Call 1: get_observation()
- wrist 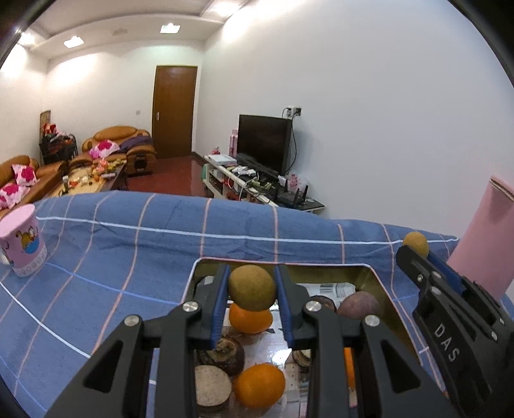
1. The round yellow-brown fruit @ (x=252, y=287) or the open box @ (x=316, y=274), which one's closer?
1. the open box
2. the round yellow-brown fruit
2.
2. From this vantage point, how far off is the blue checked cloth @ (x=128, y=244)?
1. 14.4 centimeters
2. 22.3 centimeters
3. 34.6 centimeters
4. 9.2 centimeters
2.
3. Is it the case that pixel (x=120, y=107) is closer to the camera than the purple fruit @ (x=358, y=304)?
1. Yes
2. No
2.
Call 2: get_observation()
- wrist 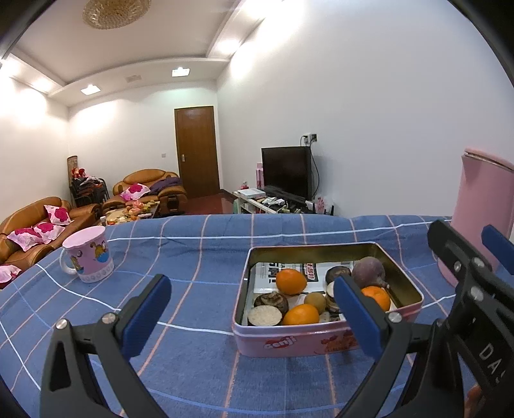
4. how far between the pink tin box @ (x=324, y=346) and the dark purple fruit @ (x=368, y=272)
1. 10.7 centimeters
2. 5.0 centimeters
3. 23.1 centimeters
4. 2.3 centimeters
1.
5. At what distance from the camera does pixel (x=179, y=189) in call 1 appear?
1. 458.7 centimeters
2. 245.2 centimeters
2.
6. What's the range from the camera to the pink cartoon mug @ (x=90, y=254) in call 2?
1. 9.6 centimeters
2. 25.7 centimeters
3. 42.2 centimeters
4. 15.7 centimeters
2.
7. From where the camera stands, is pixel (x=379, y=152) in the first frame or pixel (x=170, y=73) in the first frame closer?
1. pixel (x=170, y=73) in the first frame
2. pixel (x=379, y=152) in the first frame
2.
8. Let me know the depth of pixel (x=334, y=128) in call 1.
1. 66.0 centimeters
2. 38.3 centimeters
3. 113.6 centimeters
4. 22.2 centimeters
3.
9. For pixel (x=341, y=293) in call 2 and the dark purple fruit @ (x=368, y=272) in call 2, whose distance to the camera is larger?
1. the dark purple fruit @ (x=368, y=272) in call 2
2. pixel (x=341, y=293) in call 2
1.
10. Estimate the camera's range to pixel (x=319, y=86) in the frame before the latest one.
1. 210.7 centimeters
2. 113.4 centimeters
2.
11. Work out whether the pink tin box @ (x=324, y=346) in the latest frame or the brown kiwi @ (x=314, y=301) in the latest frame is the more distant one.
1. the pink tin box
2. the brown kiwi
2.
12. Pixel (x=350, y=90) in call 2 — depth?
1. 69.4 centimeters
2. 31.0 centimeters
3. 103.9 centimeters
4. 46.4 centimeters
3.
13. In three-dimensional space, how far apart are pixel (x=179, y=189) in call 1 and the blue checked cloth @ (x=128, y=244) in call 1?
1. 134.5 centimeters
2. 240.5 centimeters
2.
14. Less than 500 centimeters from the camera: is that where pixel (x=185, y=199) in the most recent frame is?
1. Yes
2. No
1.
